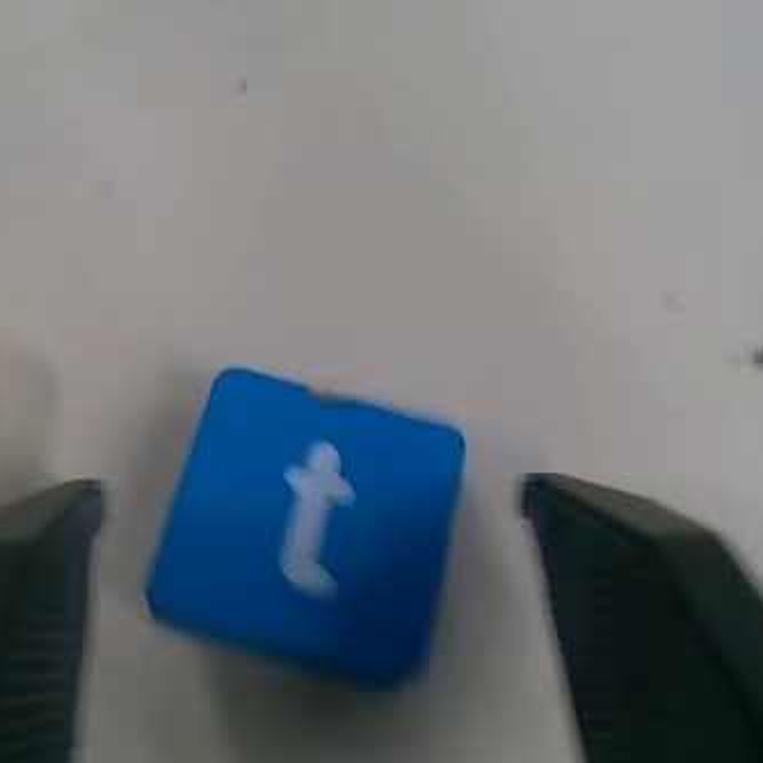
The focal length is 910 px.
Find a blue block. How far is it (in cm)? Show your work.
Position in the image: (311, 528)
Endpoints: (176, 491), (444, 565)
Apparent size = √((444 − 176)² + (565 − 491)²) = 278 px
Actual size ≈ 3.1 cm
Depth = focal length × actual size / apparent size = 910 × 3.1 / 278 = 10.1 cm
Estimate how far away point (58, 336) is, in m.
0.121
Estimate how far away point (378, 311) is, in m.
0.124
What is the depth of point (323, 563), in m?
0.099
